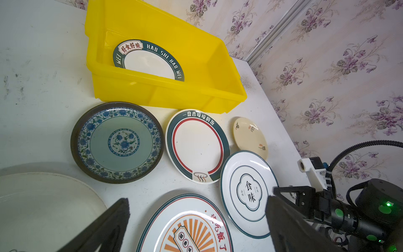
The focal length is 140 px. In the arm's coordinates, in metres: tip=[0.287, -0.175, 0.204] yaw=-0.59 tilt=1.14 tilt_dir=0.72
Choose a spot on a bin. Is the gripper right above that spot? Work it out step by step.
Bin: at (163, 93)
Where the gripper would land: (142, 220)
Gap right in the picture: about -0.013 m (measured parallel to the ground, though from here the point appears right of the landing spot)
Gap up in the picture: about 0.207 m
Picture right, in the arm's axes = (cos(yaw), sin(yaw)) = (cos(-0.59), sin(-0.59)) = (0.831, -0.556)
Picture up, in the arm's axes = (-sin(yaw), cos(yaw)) = (0.556, 0.831)
Move = gap right * picture right + gap up * picture up = -0.013 * (0.831, -0.556) + 0.207 * (0.556, 0.831) = (0.104, 0.179) m
New position = tip + move = (0.287, -0.175) + (0.104, 0.179) = (0.391, 0.004) m
Distance to move = sqrt(0.104^2 + 0.179^2) = 0.207 m
Lined up (within 0.02 m)? 0.207 >= 0.02, so no
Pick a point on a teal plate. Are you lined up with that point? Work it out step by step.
Teal plate: at (117, 141)
Where the gripper would land: (142, 220)
Gap right in the picture: about -0.070 m
Gap up in the picture: about 0.115 m
Picture right, in the arm's axes = (cos(yaw), sin(yaw)) = (cos(-0.59), sin(-0.59)) = (0.831, -0.556)
Picture up, in the arm's axes = (-sin(yaw), cos(yaw)) = (0.556, 0.831)
Move = gap right * picture right + gap up * picture up = -0.070 * (0.831, -0.556) + 0.115 * (0.556, 0.831) = (0.006, 0.134) m
New position = tip + move = (0.287, -0.175) + (0.006, 0.134) = (0.293, -0.041) m
Distance to move = sqrt(0.006^2 + 0.134^2) = 0.134 m
Lined up (within 0.02 m)? 0.134 >= 0.02, so no
